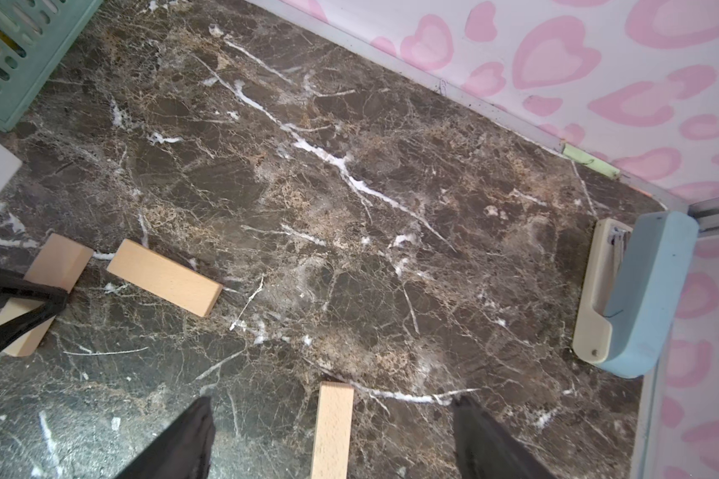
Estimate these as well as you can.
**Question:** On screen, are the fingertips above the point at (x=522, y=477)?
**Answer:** Yes.

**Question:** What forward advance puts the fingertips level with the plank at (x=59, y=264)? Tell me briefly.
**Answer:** Looks like 13.8 cm.

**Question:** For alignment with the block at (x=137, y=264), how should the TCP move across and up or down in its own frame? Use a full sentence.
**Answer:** It's 16.8 cm to the left and 2.9 cm down in the gripper's frame.

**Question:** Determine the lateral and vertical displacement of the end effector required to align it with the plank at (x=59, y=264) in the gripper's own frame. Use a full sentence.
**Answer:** The gripper should go 22.5 cm to the left and 2.4 cm down.

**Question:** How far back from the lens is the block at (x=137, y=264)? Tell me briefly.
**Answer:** Depth: 24.1 cm.

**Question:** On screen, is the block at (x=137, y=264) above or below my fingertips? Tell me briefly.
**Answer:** In the picture, the block at (x=137, y=264) is above the fingertips.

